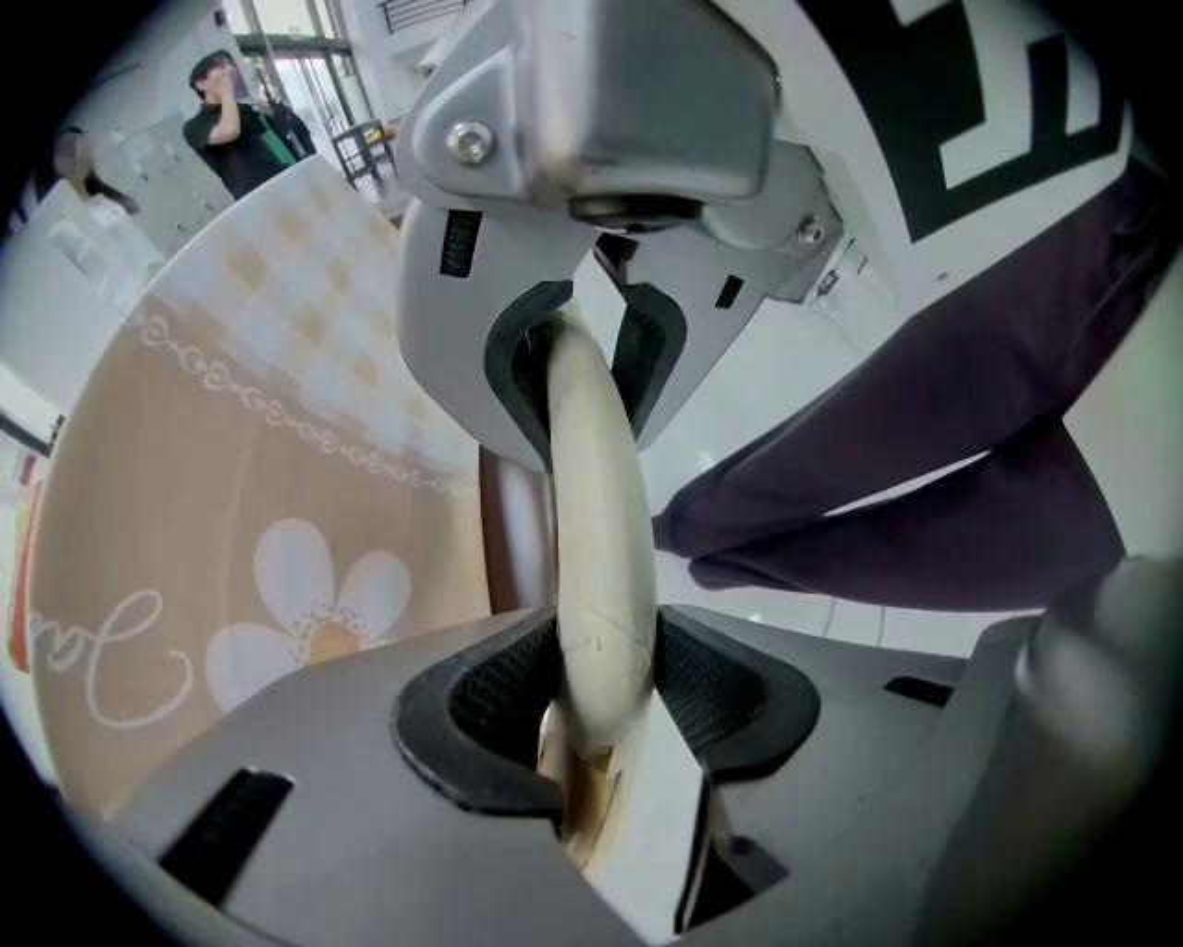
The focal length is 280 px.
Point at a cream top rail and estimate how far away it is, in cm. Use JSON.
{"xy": [601, 539], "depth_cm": 8.0}
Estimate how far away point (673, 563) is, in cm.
72.0
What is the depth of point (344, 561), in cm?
17.2
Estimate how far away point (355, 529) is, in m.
0.189
